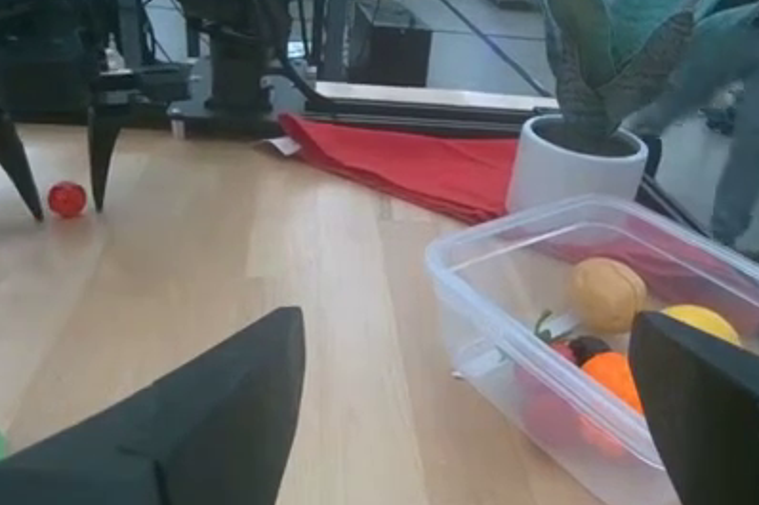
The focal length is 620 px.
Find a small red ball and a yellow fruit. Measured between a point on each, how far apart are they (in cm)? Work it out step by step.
Small red ball: at (67, 195), depth: about 43.3 cm
Yellow fruit: at (605, 282), depth: about 37.0 cm
Gap in the image plane: about 36.3 cm
Depth gap = 43.3 - 37.0 = 6.3 cm
Straight-line distance = sqrt(gap in the image plane^2 + depth gap^2) = sqrt(36.3^2 + 6.3^2) = 36.8 cm
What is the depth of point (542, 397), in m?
0.290
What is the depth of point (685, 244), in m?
0.376
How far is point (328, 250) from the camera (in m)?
0.445
